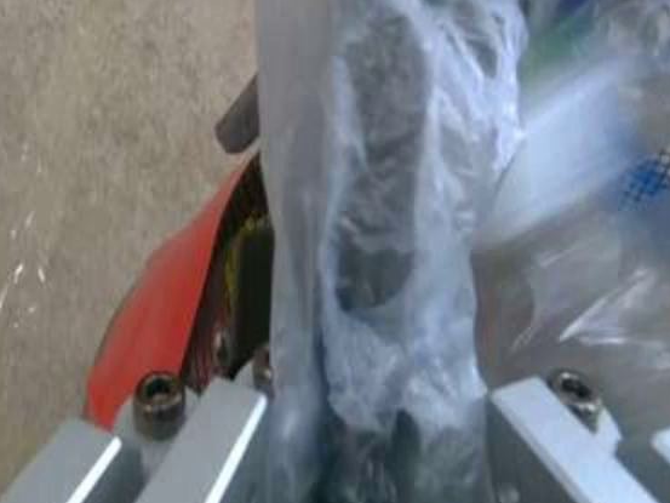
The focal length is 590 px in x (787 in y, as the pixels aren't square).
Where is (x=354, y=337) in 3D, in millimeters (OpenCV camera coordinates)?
(3, 10, 94)

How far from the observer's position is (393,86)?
0.314ft

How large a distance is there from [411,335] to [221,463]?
3.5 centimetres

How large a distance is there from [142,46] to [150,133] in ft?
0.24

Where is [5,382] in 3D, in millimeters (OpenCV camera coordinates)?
(-230, 69, 394)

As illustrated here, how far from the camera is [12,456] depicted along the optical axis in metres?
0.39

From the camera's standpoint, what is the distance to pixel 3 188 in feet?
1.41

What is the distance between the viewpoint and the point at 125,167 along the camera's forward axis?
505mm

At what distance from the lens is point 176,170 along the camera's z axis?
0.54m

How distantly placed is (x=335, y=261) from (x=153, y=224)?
442 mm

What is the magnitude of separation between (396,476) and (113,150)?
1.526ft

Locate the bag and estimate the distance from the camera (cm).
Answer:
(390, 86), 9.6 cm

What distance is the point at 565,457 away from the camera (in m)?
0.08

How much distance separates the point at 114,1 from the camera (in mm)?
550

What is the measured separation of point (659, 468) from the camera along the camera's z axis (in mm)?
82

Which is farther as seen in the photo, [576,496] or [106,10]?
[106,10]

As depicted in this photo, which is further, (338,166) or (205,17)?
(205,17)

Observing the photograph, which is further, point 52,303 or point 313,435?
point 52,303
